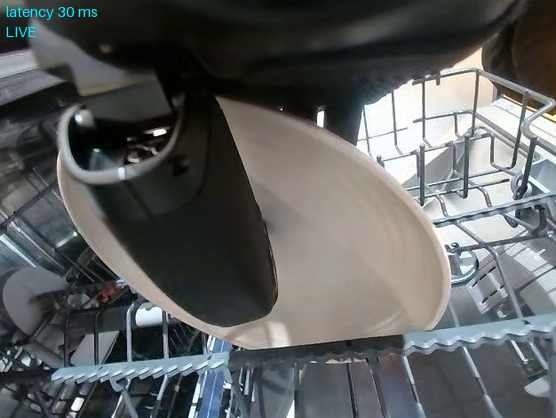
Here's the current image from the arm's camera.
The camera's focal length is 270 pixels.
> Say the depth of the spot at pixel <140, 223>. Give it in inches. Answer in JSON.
{"answer_in": 2.7}
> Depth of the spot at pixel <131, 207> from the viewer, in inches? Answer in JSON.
{"answer_in": 2.5}
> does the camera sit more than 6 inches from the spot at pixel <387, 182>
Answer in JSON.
{"answer": false}
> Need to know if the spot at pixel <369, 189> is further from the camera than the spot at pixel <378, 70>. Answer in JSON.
{"answer": true}
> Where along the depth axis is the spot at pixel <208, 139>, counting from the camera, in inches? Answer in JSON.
{"answer_in": 2.4}
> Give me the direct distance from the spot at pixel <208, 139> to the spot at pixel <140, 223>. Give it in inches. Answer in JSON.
{"answer_in": 1.1}
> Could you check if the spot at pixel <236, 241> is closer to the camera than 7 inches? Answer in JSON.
{"answer": true}
